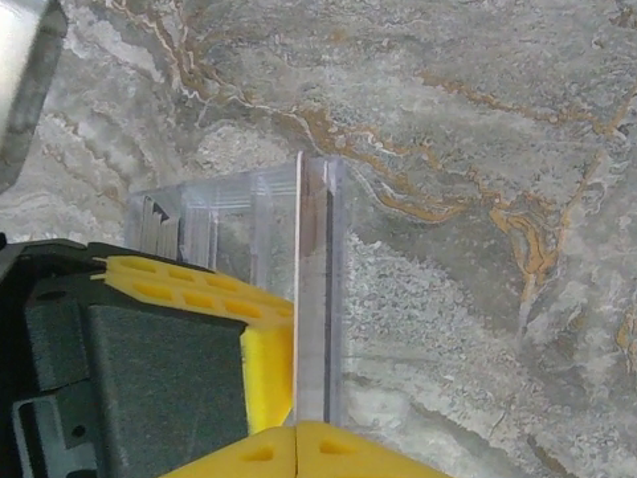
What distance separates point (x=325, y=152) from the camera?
0.228 m.

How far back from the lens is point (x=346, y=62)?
0.231 m.

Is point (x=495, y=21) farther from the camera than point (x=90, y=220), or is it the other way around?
Point (x=90, y=220).

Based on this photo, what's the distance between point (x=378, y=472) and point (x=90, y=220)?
0.246 m.

